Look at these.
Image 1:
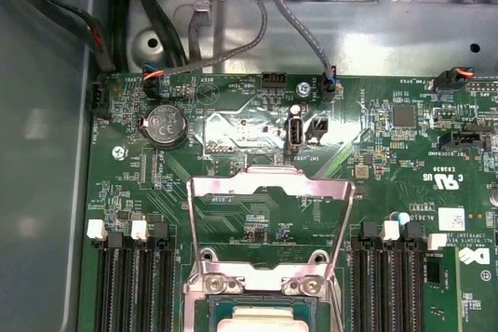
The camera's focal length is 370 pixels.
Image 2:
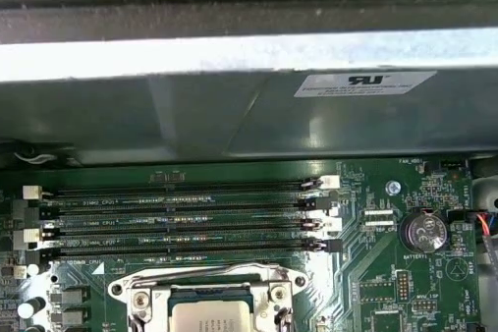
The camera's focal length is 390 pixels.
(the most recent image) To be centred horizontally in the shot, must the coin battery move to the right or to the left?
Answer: Left.
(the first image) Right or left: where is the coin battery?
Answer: Left.
